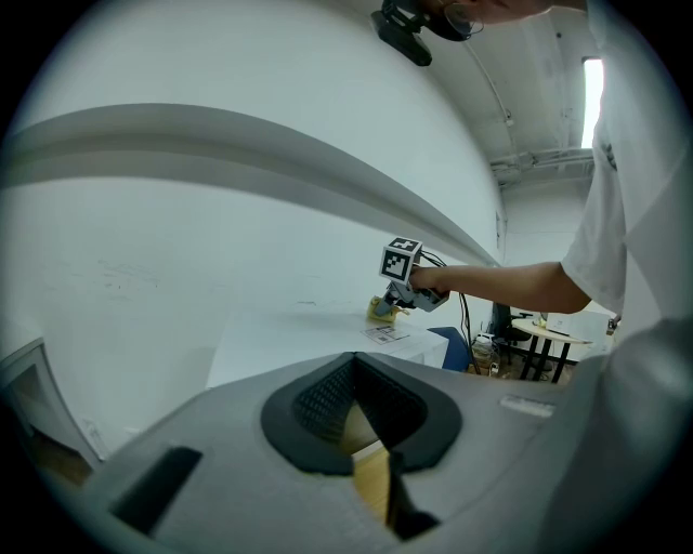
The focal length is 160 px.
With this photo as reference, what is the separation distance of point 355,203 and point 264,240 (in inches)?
16.14

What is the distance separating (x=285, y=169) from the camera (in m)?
0.506

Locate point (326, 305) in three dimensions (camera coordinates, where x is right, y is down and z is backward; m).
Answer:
(-0.086, 0.119, -0.631)

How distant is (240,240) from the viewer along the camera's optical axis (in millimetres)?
455

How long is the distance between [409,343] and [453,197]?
3.371ft

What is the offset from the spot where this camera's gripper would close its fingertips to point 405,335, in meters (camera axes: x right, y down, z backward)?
(0.122, 0.085, -0.238)

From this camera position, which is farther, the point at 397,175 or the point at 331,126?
the point at 397,175

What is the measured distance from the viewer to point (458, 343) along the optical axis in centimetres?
90.9

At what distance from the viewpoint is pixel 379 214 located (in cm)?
76.0

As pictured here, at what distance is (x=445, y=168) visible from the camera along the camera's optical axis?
2.733ft

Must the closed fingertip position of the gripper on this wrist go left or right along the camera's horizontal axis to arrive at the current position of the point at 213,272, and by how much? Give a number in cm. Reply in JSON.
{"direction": "left", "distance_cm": 41.7}

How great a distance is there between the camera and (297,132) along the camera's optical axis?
0.370 meters

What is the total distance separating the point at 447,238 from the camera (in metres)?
1.173

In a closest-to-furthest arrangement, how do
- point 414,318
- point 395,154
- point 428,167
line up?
point 395,154, point 428,167, point 414,318

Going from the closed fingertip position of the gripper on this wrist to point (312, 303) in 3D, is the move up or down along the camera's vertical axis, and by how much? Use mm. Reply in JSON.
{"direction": "down", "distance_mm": 52}

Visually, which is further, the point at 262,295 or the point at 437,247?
the point at 437,247

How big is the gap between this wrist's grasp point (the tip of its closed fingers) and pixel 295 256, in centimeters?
50.0

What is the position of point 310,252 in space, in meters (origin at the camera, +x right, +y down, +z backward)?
(-0.140, -0.084, -0.585)

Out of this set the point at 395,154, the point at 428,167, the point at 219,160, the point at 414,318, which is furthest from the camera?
the point at 414,318

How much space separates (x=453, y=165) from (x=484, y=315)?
1951mm

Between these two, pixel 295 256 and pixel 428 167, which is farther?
pixel 428 167

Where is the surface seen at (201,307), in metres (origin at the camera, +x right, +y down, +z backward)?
(-0.447, 0.099, -0.396)

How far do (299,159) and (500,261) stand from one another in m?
2.881

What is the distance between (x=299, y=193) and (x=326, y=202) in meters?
0.112

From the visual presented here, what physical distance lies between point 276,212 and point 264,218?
45 mm

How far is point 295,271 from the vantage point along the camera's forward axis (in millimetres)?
557

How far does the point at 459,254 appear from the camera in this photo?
1326 millimetres
